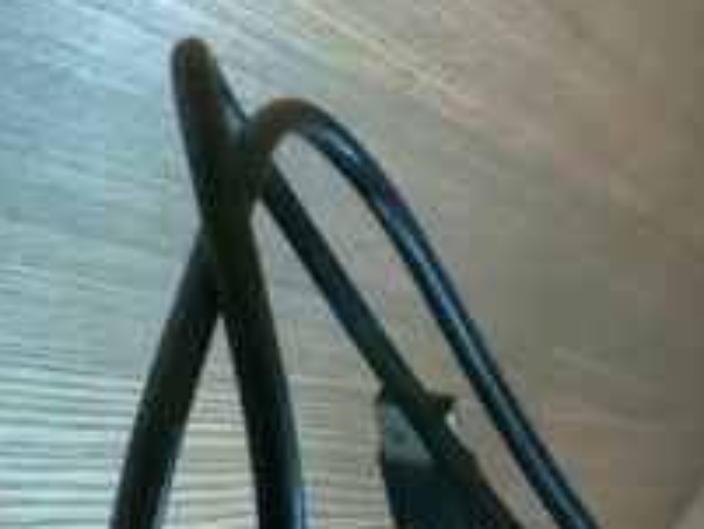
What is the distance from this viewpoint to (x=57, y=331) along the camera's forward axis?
34.8 cm

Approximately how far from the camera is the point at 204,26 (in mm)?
327

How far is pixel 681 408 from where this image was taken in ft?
2.679

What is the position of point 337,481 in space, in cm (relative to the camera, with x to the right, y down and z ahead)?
(-0.9, 10.1, 53.5)

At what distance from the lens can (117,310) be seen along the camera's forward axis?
0.364 metres

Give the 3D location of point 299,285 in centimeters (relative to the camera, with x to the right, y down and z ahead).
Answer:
(-2.1, 0.8, 43.1)

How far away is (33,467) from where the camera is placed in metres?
0.375

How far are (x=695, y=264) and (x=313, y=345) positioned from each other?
0.314 m

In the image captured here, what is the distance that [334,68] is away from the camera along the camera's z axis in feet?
1.239

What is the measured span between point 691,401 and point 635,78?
35.9 centimetres

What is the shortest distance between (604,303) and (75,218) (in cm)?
37.1

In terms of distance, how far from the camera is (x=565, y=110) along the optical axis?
49.8cm

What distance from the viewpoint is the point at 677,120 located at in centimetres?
57.8

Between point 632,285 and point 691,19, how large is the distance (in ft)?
0.540

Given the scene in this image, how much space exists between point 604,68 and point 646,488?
0.453m

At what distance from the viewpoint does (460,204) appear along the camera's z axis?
0.479 meters

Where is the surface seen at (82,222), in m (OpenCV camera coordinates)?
(-0.081, -0.013, 0.331)

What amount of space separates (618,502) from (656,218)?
297 millimetres
